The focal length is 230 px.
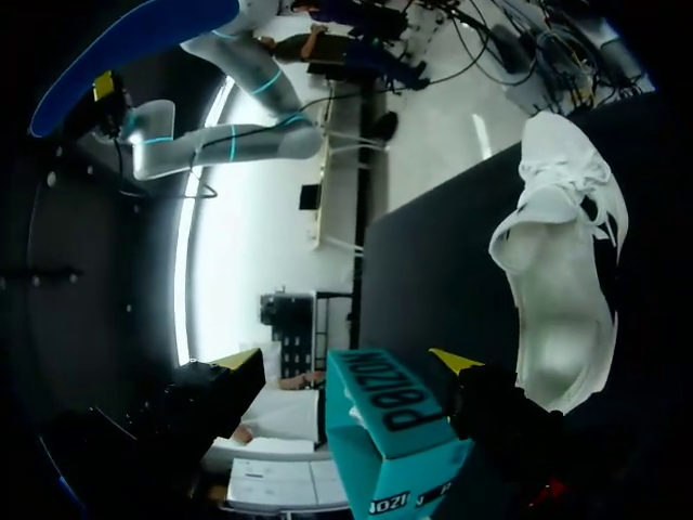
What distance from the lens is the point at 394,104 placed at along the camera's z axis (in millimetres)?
2421

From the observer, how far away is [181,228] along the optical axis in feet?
7.47

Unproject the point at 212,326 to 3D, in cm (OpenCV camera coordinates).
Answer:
(-186.3, 85.4, 273.7)

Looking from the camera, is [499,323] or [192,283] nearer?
[499,323]

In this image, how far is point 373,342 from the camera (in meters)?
0.69

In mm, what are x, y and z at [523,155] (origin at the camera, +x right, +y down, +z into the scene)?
(187, -116, 165)

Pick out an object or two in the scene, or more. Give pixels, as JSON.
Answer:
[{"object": "sneaker", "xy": [563, 261]}]

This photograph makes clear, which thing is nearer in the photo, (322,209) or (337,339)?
(322,209)

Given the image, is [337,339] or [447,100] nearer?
[447,100]

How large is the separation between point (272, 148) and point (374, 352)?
1.866ft

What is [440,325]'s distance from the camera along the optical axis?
382 millimetres

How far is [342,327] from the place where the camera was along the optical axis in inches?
123.35

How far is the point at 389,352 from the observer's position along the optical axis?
1.872 ft

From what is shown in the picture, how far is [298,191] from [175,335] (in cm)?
255.7

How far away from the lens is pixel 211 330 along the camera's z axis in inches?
107.51

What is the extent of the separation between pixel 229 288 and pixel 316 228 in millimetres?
1452

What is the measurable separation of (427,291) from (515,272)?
0.32m

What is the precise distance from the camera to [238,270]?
283.8 cm
